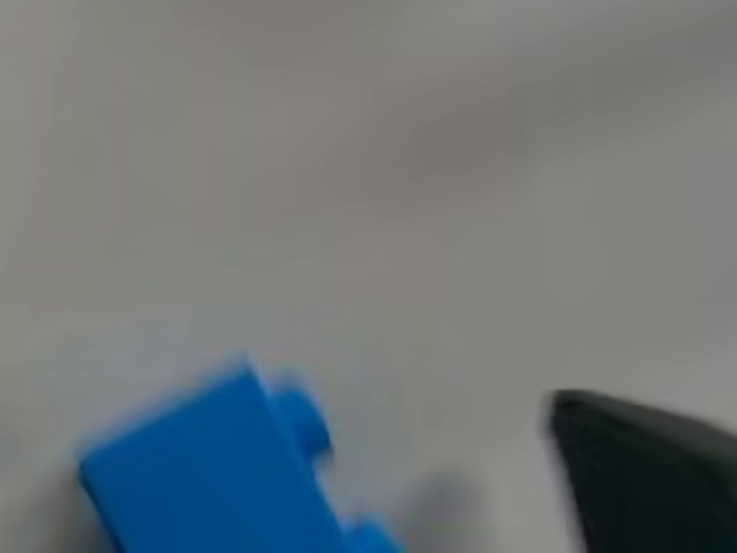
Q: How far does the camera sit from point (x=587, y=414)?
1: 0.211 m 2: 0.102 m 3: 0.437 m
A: 2
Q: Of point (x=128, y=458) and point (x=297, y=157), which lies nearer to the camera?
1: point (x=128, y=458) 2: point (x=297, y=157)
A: 1
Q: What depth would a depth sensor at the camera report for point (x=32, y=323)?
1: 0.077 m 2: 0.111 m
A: 2
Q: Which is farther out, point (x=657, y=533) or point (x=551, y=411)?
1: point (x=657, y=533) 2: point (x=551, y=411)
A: 2
